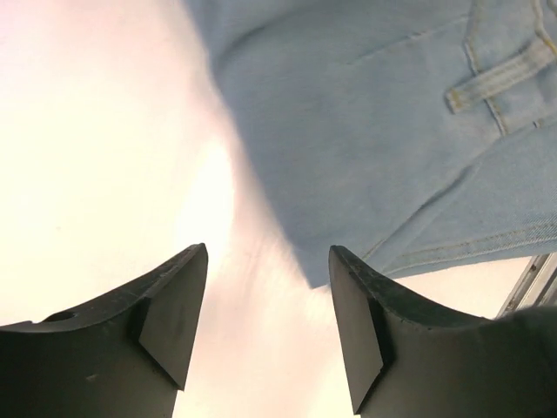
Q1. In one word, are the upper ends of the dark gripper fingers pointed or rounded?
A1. Rounded

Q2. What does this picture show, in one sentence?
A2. Two dark gripper fingers are held above a pale surface, next to a piece of blue denim fabric with visible stitching.

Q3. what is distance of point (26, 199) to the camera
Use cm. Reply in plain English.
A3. Point (26, 199) sits 22.3 centimetres from the camera.

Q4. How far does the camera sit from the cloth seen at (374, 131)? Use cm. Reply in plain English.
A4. The cloth seen at (374, 131) sits 21.7 centimetres from the camera.

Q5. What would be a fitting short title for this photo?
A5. Gripper reaching for blue denim

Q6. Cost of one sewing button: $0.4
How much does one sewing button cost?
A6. $0.4

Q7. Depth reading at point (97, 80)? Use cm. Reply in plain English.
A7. The camera's distance to point (97, 80) comes out to 20.8 centimetres.

